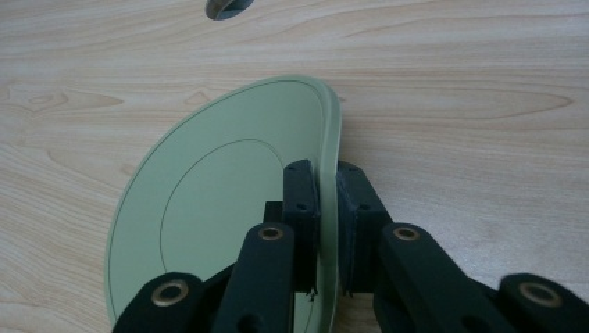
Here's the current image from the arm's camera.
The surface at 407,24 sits 17.3 cm from the camera.
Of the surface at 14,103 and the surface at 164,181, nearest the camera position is the surface at 164,181.
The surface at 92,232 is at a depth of 18.9 cm.
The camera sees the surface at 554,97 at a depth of 13.0 cm.
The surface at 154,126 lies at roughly 21.0 cm from the camera.
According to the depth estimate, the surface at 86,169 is 21.6 cm from the camera.
